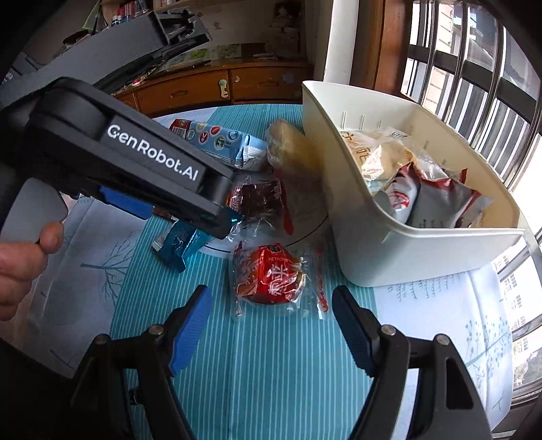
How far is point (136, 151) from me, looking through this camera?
Approx. 0.055 meters
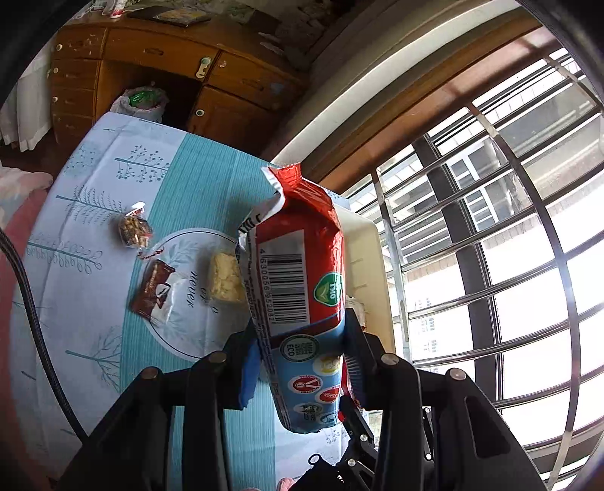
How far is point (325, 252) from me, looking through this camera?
Approx. 0.082 meters
